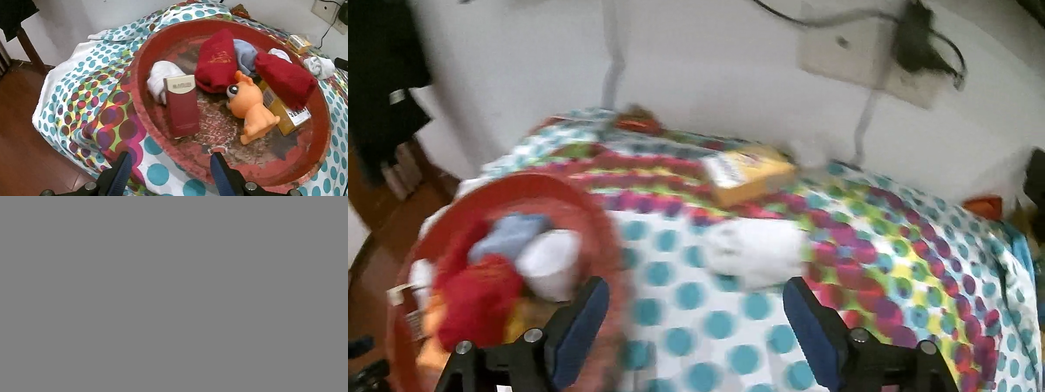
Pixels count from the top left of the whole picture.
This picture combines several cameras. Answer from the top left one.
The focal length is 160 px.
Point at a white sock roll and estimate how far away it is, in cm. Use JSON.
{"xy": [156, 78], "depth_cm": 19.3}
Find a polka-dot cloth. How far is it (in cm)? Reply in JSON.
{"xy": [74, 93], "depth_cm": 34.9}
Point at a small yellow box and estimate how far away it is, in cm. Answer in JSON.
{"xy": [298, 43], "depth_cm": 29.1}
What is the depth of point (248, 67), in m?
0.222
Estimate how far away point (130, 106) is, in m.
0.208
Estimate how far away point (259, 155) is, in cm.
17.0
